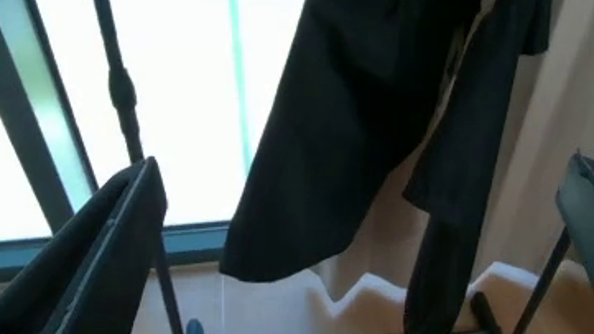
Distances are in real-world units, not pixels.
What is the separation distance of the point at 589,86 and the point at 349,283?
74.9cm

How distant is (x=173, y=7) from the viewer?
1.043 meters

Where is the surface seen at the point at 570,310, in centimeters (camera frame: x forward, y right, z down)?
(151.6, 81.8, 42.9)

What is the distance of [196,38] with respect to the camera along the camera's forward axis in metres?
1.088

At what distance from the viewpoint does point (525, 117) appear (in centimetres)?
104.6

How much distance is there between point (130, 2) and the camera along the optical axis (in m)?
1.038

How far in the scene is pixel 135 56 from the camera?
3.659 ft

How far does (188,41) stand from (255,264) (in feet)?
1.770

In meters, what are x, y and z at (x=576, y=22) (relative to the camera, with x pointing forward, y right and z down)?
(0.914, 0.491, -0.254)

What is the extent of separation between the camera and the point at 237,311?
1458mm

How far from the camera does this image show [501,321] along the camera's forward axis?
139.5 cm

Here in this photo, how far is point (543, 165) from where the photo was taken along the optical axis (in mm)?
1195

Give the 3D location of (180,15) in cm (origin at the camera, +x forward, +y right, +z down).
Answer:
(105.3, -22.4, -29.1)

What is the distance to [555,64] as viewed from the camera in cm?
97.0

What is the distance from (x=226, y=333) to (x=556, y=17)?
107.4cm
